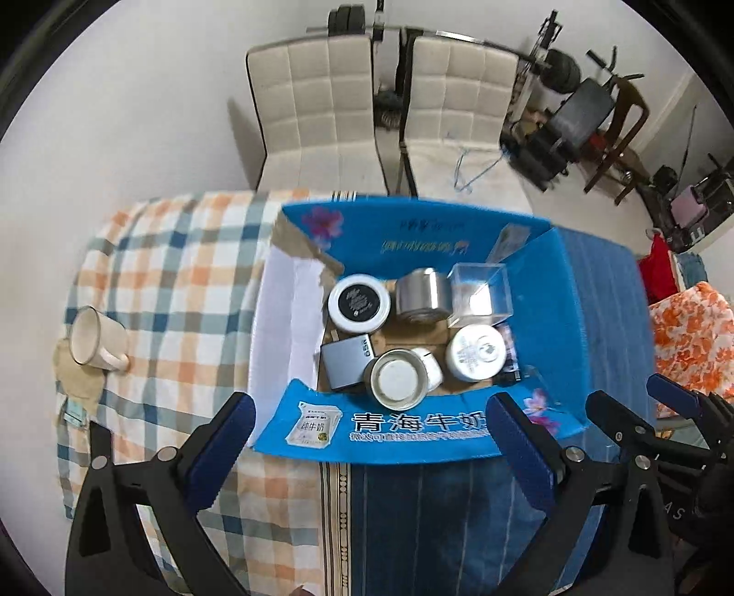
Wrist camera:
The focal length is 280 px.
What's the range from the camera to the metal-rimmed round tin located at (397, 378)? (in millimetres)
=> 256 millimetres
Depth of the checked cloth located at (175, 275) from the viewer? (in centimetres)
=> 33 centimetres
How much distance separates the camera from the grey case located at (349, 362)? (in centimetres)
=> 28 centimetres
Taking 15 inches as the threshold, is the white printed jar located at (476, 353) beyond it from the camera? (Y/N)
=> N
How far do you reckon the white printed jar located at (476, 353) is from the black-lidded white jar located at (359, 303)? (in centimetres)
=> 14 centimetres
